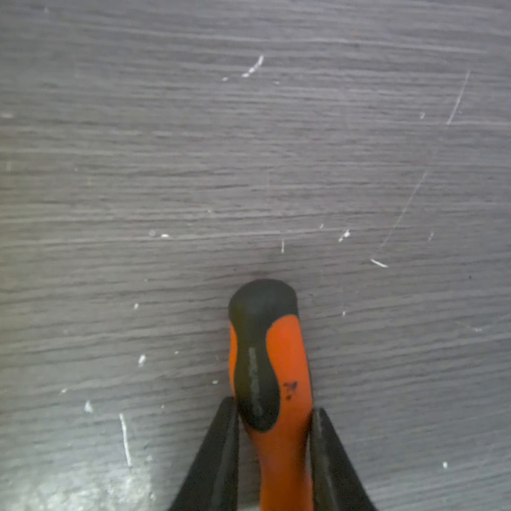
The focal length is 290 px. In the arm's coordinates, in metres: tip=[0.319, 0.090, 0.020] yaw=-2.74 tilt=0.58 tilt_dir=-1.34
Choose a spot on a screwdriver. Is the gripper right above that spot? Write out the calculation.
Screwdriver: at (274, 363)
Going straight down, the gripper lands at: (287, 417)
Gap right in the picture ≈ -0.006 m
Gap up in the picture ≈ 0.021 m
Picture right, in the arm's axes = (cos(yaw), sin(yaw)) = (cos(-2.74), sin(-2.74)) = (-0.920, -0.391)
Picture up, in the arm's axes = (-sin(yaw), cos(yaw)) = (0.391, -0.920)
Move = gap right · picture right + gap up · picture up = -0.006 · (-0.920, -0.391) + 0.021 · (0.391, -0.920) = (0.014, -0.017) m
New position = tip + move = (0.319, 0.090) + (0.014, -0.017) = (0.333, 0.073) m
Length of the move = √(0.014² + (-0.017)²) = 0.022 m
Lined up (within 0.02 m)? 0.022 ≥ 0.02, so no
